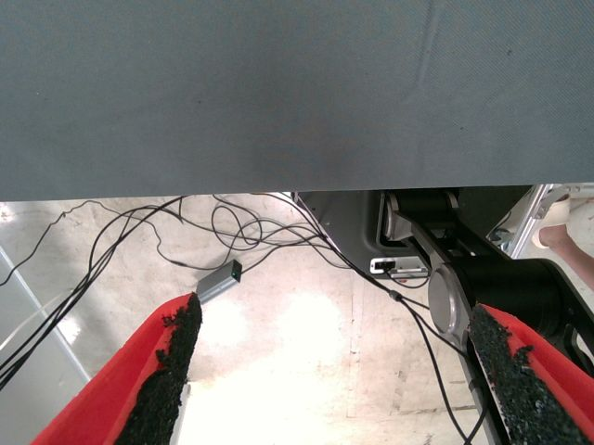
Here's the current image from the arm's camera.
Operator: Now determine: the spot at (90, 317) or the spot at (442, 200), which is farther from the camera?
Robot: The spot at (90, 317) is further away.
Operator: Give the depth of the spot at (379, 265) relative to the camera.
Robot: About 3.4 ft.
Operator: Which is the far one, the spot at (328, 19) or the spot at (224, 245)?
Robot: Looks like the spot at (224, 245).
Operator: Range to the spot at (187, 253)?
Robot: The camera is 4.7 ft from the spot at (187, 253).
Operator: What depth does the camera see the spot at (238, 353) at?
Robot: About 6.1 ft from the camera.
Operator: Give the 3D distance separating the spot at (224, 245) and the spot at (442, 200).
Robot: About 2.8 ft apart.
